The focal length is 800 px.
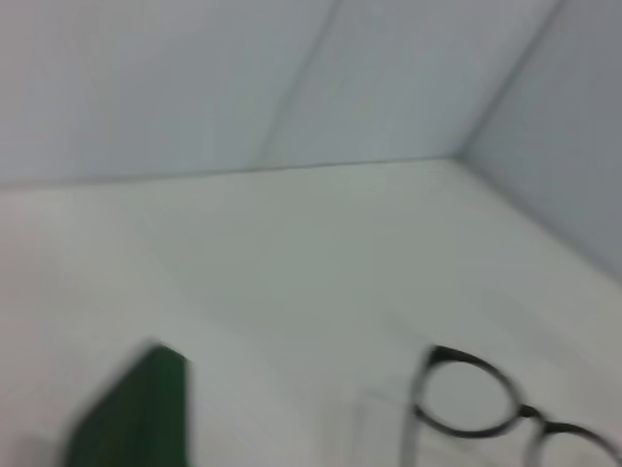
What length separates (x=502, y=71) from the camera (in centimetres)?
88.6

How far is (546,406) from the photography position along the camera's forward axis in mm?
564

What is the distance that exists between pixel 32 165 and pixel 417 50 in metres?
0.375

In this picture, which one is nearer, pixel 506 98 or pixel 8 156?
pixel 8 156

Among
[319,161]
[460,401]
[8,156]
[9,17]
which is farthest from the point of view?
[319,161]

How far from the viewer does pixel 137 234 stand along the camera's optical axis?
500mm

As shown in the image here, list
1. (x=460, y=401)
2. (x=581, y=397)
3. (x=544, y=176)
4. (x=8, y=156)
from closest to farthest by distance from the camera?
(x=8, y=156) < (x=460, y=401) < (x=581, y=397) < (x=544, y=176)

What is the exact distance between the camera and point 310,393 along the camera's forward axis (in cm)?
45.4

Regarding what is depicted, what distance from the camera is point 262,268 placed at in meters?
0.538

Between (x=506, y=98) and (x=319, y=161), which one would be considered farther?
(x=506, y=98)

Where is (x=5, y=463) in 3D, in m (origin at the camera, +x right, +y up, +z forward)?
(-0.126, -0.095, 0.325)

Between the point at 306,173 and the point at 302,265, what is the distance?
14.7cm

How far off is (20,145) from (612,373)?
481 mm

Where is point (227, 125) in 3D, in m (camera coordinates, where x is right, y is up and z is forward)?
(-0.060, 0.077, 0.576)

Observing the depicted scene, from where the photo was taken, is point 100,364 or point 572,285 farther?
point 572,285

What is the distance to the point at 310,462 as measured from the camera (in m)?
0.410

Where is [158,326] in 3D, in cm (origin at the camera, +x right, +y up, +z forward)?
(-8.4, -5.1, 43.9)

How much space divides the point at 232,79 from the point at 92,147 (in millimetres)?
110

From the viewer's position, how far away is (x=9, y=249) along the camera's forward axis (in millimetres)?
433

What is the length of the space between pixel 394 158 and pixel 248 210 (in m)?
0.277

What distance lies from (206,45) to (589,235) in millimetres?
541

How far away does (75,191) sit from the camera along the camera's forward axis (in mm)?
502

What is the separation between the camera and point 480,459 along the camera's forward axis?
18.84 inches
